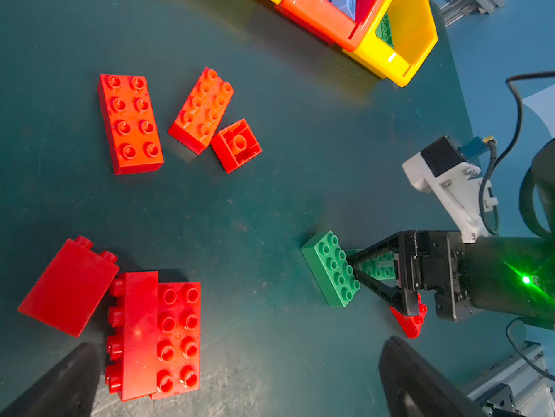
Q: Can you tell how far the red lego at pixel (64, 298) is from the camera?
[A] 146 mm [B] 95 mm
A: A
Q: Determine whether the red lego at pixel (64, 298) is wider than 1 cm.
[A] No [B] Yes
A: B
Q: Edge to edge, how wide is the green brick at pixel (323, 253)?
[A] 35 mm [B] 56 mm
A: A
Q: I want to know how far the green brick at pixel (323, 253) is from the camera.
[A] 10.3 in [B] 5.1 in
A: A
